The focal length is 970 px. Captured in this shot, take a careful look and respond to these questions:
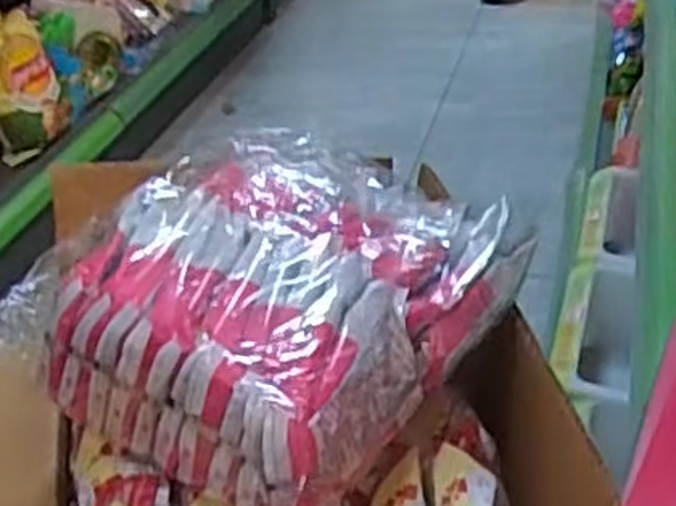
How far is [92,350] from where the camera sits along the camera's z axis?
643 millimetres

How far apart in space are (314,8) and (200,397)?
2383mm

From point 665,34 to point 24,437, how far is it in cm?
83.4

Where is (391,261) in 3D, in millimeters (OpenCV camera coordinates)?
(36, 6, 658)

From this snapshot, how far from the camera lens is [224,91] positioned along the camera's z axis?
220.3 cm

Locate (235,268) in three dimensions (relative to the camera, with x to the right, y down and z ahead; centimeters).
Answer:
(-6.6, 1.0, 62.8)

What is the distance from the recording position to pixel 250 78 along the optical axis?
2.35 metres

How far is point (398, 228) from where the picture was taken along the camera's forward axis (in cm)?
68.7

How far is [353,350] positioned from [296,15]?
229.6 cm

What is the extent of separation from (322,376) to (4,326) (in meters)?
0.29

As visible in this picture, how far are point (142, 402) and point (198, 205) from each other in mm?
156

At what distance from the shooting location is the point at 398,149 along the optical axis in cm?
208.0

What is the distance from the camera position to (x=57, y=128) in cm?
151.0

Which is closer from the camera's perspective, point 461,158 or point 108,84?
point 108,84

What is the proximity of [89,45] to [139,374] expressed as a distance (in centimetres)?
125.2

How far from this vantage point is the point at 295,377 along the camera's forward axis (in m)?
0.56

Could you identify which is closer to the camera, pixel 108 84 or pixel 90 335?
pixel 90 335

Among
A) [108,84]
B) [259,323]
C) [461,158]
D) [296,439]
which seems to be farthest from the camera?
[461,158]

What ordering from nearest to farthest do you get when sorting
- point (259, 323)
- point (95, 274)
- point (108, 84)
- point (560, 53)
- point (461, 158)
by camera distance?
point (259, 323), point (95, 274), point (108, 84), point (461, 158), point (560, 53)

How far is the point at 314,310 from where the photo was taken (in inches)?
23.53

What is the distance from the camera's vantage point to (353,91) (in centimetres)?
234.7

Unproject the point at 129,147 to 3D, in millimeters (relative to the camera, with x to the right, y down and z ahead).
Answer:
(-364, -184, 1699)

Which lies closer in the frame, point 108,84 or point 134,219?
point 134,219
